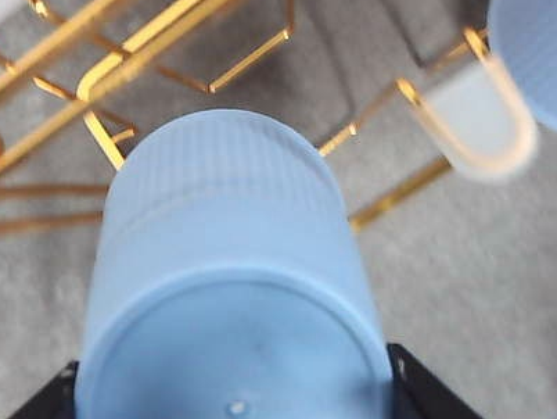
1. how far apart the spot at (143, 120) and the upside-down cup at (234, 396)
21.1 cm.
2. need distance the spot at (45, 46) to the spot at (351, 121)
17.9 cm.
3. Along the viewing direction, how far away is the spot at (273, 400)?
10.8 cm.
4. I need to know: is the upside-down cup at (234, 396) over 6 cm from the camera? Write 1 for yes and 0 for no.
1
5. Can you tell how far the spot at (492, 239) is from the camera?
28.4 cm.
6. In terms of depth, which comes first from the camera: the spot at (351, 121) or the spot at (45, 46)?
The spot at (45, 46).
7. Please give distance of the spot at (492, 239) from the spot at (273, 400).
20.1 cm.
